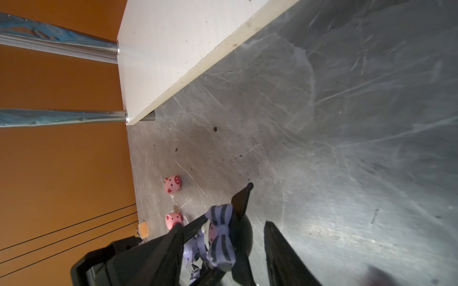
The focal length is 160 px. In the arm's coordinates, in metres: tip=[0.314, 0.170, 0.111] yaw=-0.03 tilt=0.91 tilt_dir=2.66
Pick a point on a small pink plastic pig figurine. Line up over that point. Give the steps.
Small pink plastic pig figurine: pixel (175, 217)
Where the gripper would land: (221, 230)
Error right in the image ~ -0.249 m
Error up in the image ~ -0.140 m, after correcting for the viewing angle (in raw pixels, the point is above the landing spot)
Image right, in the arm's axes = (cos(yaw), sin(yaw)) = (cos(-0.03), sin(-0.03)) = (1.000, -0.030)
Image up, in the arm's axes = (-sin(yaw), cos(yaw)) = (0.030, 1.000)
Move = error right * image right + error up * image up = -0.249 * (1.000, -0.030) + (-0.140) * (0.030, 1.000) = (-0.253, -0.133) m
Target = tip + move = (0.314, 0.170) + (-0.253, -0.133) = (0.061, 0.037) m
Length of the move = sqrt((-0.253)**2 + (-0.133)**2) = 0.286 m
Lined up before moving (within 0.02 m)? 0.286 >= 0.02, so no
